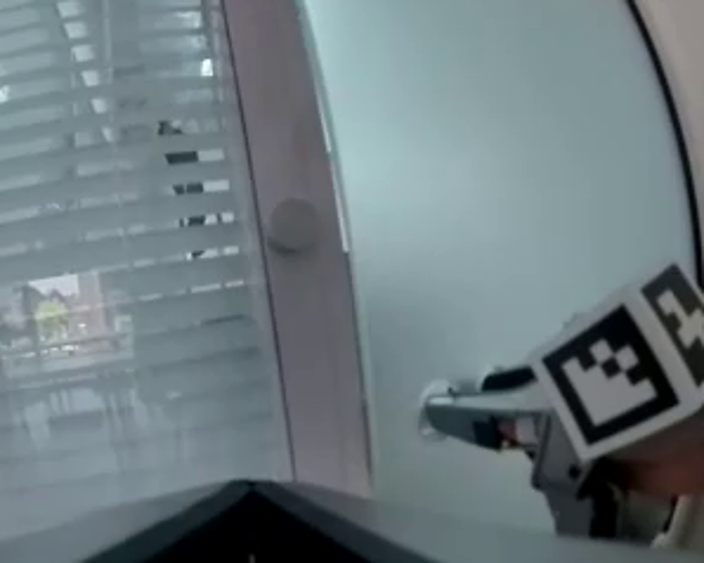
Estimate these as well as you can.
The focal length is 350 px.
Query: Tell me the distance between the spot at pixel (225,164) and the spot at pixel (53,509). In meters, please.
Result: 0.242
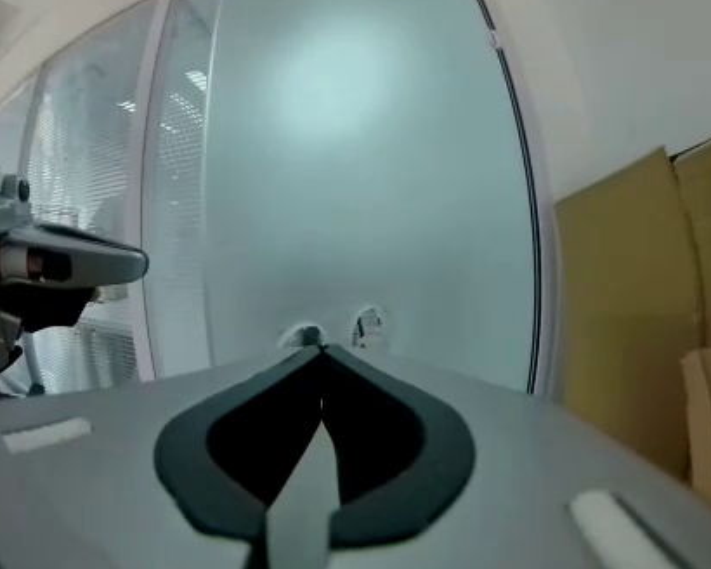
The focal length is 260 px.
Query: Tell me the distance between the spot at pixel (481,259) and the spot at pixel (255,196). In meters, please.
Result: 0.673
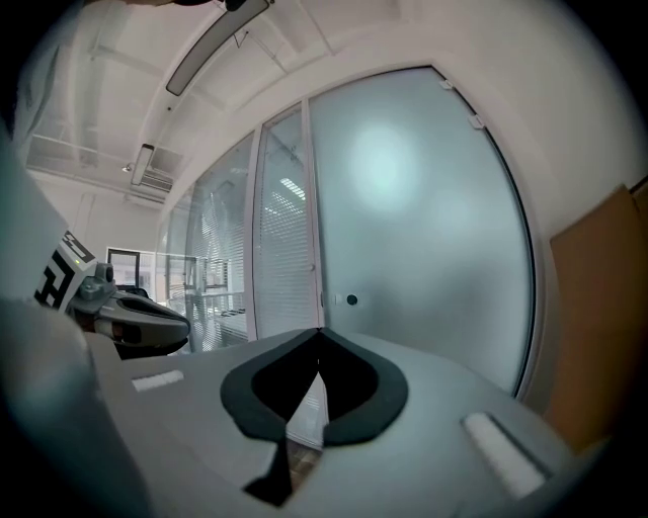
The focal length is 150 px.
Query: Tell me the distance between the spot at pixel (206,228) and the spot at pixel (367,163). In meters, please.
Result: 1.276
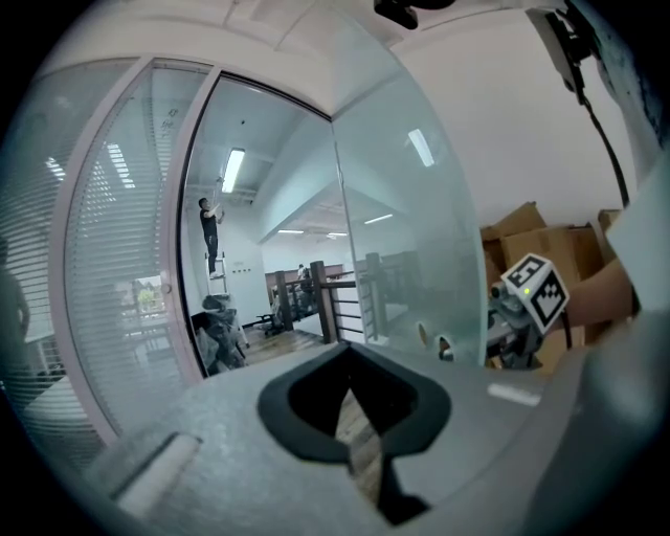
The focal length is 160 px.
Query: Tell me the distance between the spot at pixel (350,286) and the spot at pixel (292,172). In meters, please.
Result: 1.881
